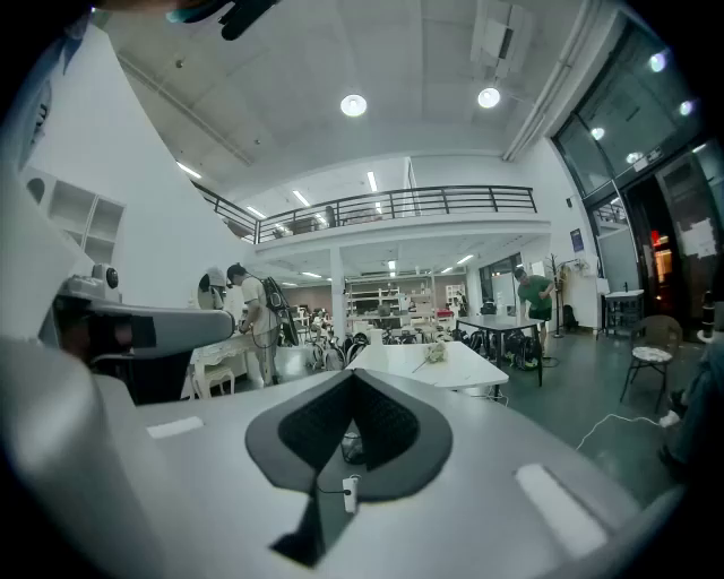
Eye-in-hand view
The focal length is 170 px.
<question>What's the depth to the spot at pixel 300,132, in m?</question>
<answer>3.537 m.</answer>
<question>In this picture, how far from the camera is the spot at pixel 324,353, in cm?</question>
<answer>The spot at pixel 324,353 sits about 239.6 cm away.</answer>
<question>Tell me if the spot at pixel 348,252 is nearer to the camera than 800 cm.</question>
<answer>Yep.</answer>
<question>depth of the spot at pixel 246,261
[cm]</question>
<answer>435.0 cm, roughly.</answer>
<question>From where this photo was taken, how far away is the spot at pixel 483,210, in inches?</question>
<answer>Roughly 130.5 in from the viewpoint.</answer>
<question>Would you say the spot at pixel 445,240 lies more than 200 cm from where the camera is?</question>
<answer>Yep.</answer>
